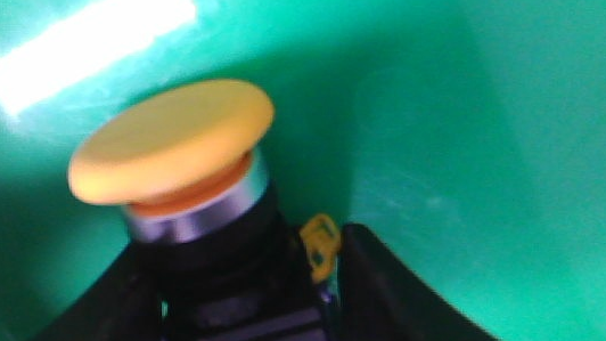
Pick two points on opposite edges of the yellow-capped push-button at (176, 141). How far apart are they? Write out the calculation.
Actual size ≈ 4.0 cm
Endpoints: (69, 184), (271, 104)
Size in pixels = √((271 − 69)² + (184 − 104)²) = 217 px
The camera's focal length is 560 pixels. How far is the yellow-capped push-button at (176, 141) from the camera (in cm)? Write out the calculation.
Depth = focal length × actual size ÷ size in pixels = 560 × 4.0 ÷ 217 = 10.3 cm
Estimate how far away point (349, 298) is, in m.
0.108
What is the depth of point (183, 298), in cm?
10.2
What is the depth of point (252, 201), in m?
0.101
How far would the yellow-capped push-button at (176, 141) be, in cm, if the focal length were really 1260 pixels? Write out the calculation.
Depth = focal length × actual size ÷ size in pixels = 1260 × 4.0 ÷ 217 = 23.2 cm
